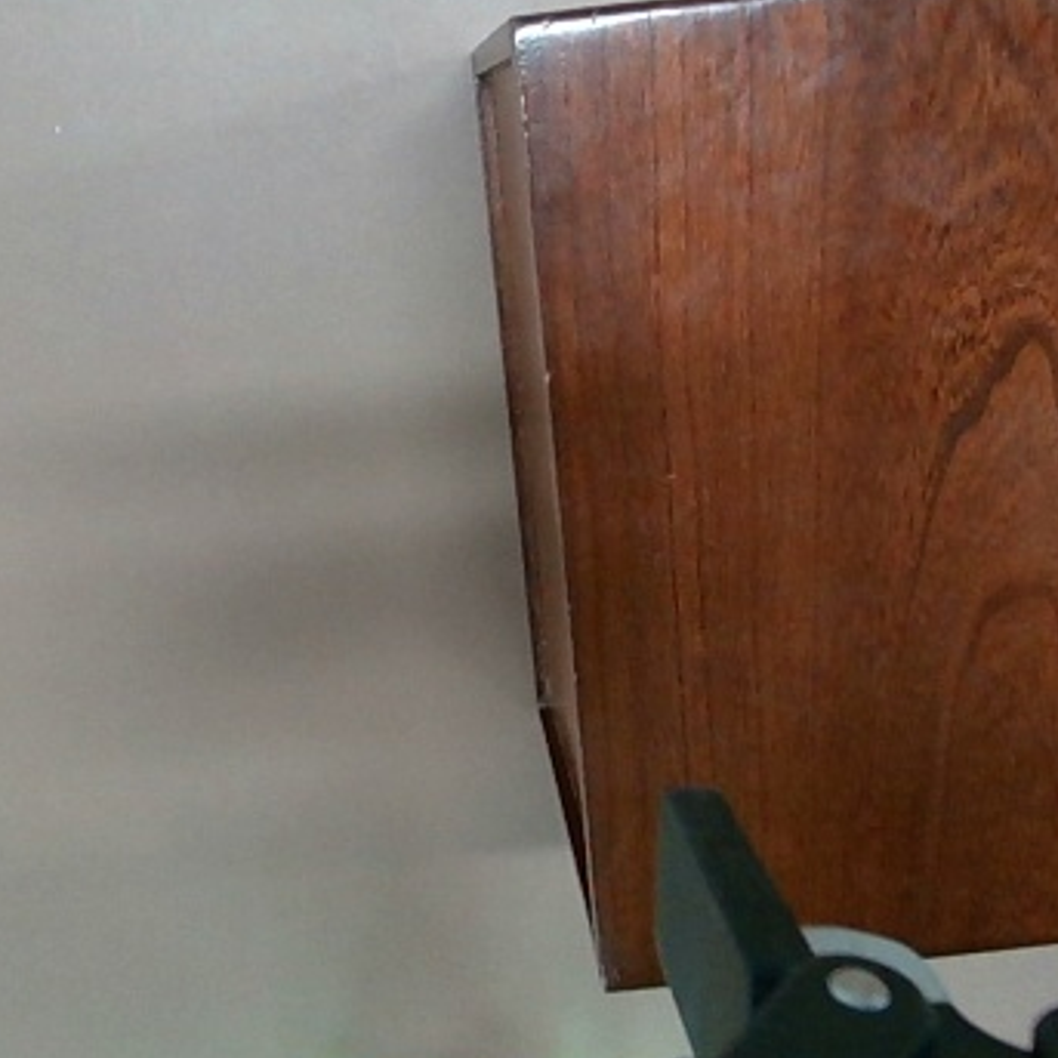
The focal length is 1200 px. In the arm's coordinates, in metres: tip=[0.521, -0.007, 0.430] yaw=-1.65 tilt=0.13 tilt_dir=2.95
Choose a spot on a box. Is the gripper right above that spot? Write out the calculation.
Box: at (929, 442)
Going straight down, the gripper lands at: (377, 296)
Offset right in the image ≈ 0.184 m
Offset up in the image ≈ -0.017 m
Image right, in the arm's axes = (cos(yaw), sin(yaw)) = (cos(-1.65), sin(-1.65)) = (-0.079, -0.997)
Image up, in the arm's axes = (-sin(yaw), cos(yaw)) = (0.997, -0.079)
Move = offset right · image right + offset up · image up = 0.184 · (-0.079, -0.997) + (-0.017) · (0.997, -0.079) = (-0.031, -0.182) m
Goal = tip + move = (0.521, -0.007) + (-0.031, -0.182) = (0.490, -0.189) m
Length of the move = √((-0.031)² + (-0.182)²) = 0.185 m
Lined up (within 0.02 m)? 0.185 ≥ 0.02, so no
